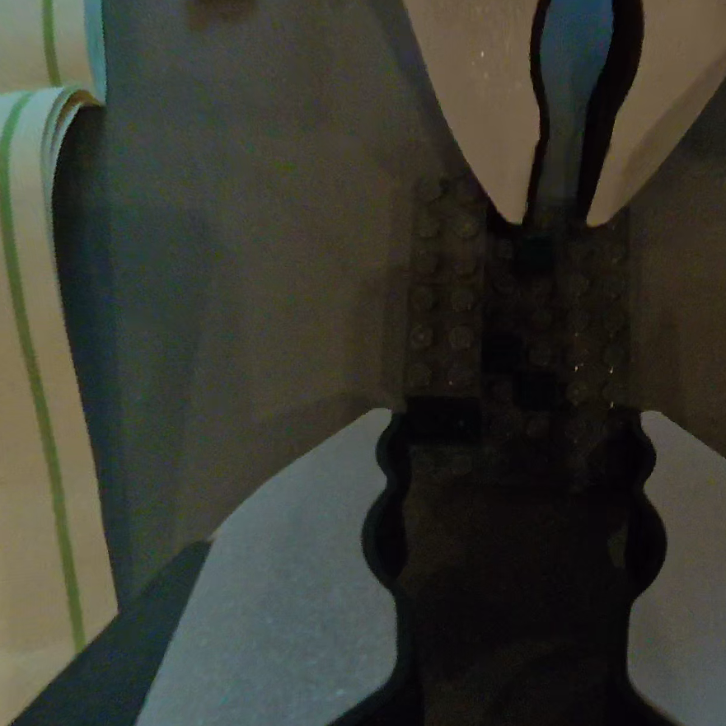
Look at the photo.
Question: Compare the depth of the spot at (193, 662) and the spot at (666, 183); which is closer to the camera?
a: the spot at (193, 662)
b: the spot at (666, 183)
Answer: a

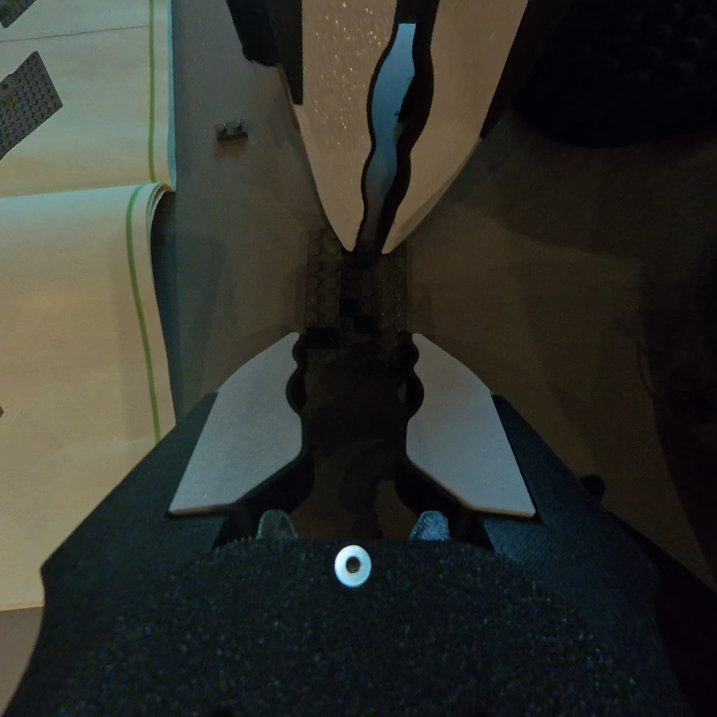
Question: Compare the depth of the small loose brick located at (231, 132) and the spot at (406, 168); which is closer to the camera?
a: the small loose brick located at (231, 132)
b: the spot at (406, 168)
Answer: b

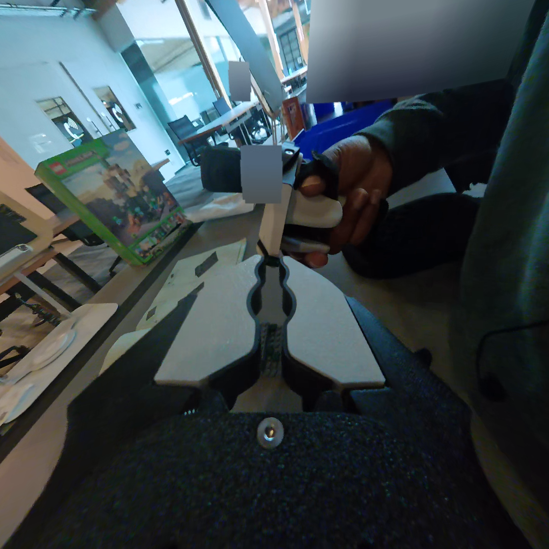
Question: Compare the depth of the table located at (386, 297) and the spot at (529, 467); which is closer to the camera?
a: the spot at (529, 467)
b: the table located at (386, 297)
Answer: a

